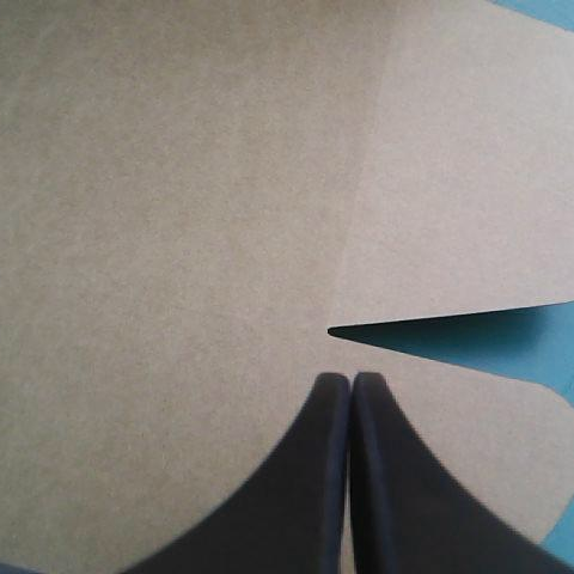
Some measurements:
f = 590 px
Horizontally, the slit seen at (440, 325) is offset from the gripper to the right.
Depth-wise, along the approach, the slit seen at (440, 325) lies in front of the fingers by 0.11 m.
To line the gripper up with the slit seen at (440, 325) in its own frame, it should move 0.04 m right and 0.04 m down.
